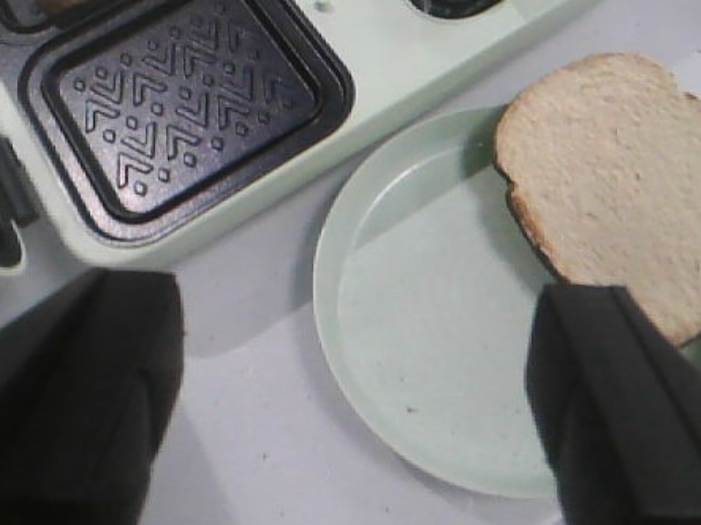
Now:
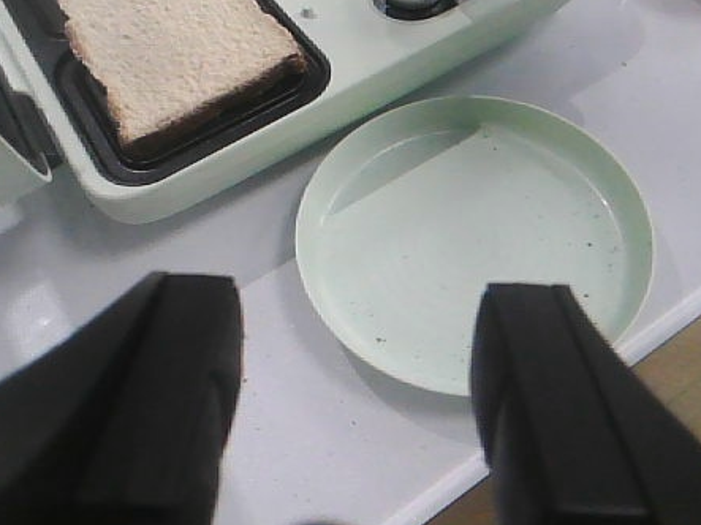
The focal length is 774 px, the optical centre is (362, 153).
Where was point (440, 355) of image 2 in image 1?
[482, 435]
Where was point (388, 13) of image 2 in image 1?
[422, 7]
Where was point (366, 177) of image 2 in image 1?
[393, 203]
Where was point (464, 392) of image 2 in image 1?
[511, 495]
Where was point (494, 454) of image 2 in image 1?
on the gripper
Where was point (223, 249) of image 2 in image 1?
[233, 290]
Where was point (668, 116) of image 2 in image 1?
out of view
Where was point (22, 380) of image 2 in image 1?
on the gripper
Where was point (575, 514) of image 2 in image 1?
on the gripper
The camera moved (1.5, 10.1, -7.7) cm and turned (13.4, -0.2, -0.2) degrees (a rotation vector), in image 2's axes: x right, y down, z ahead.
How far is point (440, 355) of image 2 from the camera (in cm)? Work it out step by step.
Match in image 1: (482, 435)
Lens distortion: small
Without the rotation = (482, 435) rotated by (-13.4, 0.2, 0.2) degrees = (499, 664)
Shift in y = 664 − 355 = 309 px
Pixels from centre = 664 − 153 = 511 px
Depth = (focal length × move down − pixels from centre × move ahead) ÷ shift = (774 × 10.1 − 511 × (-7.7)) ÷ 309 = (7817.4 − (-3934.7)) ÷ 309 = 11752.1 ÷ 309 = 38.0 cm
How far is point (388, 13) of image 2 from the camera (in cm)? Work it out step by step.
Match in image 1: (422, 7)
Lens distortion: small
Without the rotation = (422, 7) rotated by (-13.4, 0.2, 0.2) degrees = (424, 190)
Shift in y = 190 − 13 = 177 px
Pixels from centre = 190 − 153 = 37 px
Depth = (focal length × move down − pixels from centre × move ahead) ÷ shift = (774 × 10.1 − 37 × (-7.7)) ÷ 177 = (7817.4 − (-284.9)) ÷ 177 = 8102.3 ÷ 177 = 45.8 cm
